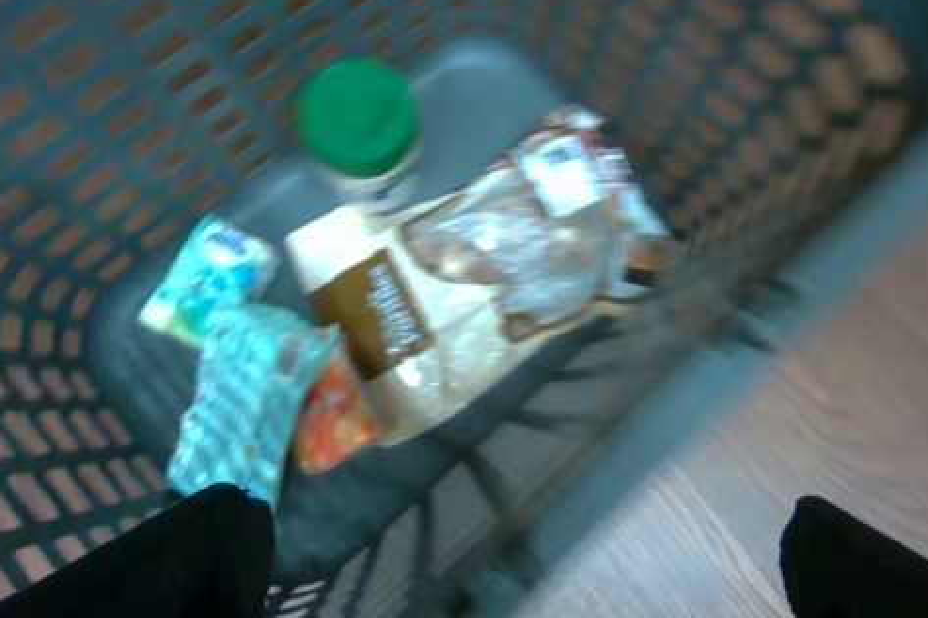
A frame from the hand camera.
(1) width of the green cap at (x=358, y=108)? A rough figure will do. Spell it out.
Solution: Seven centimetres
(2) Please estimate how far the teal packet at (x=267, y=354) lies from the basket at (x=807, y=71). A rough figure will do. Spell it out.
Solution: Thirty-one centimetres
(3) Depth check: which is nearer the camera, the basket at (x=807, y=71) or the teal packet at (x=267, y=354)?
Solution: The basket
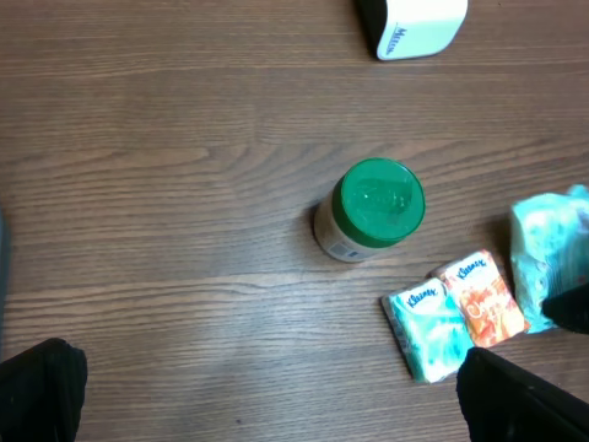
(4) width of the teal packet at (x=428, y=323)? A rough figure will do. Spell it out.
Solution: Six centimetres
